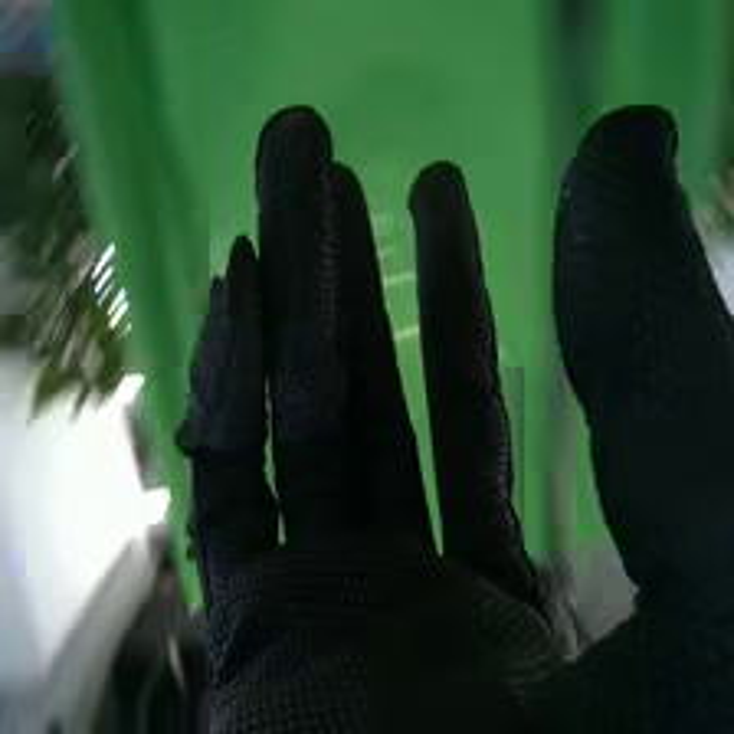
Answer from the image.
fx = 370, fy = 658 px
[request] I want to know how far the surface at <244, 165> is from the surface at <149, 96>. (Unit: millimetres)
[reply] About 305 millimetres.
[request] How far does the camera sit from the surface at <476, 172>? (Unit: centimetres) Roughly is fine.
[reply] I'd estimate 112 centimetres.
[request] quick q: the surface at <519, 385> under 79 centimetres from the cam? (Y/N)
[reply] N
